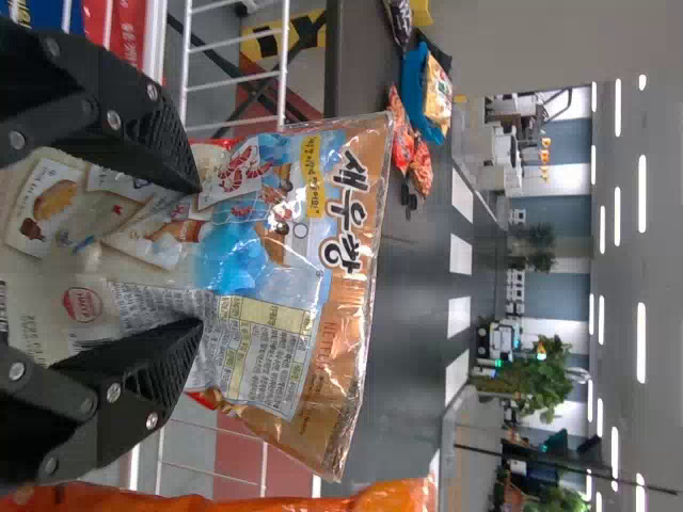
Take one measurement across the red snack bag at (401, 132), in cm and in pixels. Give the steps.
True span ≈ 23.0 cm
Edge pixels: (399, 97), (405, 175)
Span in pixels = √((405 - 399)² + (175 - 97)²) = 78 px
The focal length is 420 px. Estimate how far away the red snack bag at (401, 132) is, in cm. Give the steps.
Depth = focal length × true span / span in pixels = 420 × 23.0 / 78 = 123.8 cm
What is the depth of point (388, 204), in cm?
124.1
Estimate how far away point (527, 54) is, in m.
1.627
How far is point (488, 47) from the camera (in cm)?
158.5
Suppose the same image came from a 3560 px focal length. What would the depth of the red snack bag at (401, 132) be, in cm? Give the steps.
Depth = focal length × true span / span in pixels = 3560 × 23.0 / 78 = 1049.7 cm
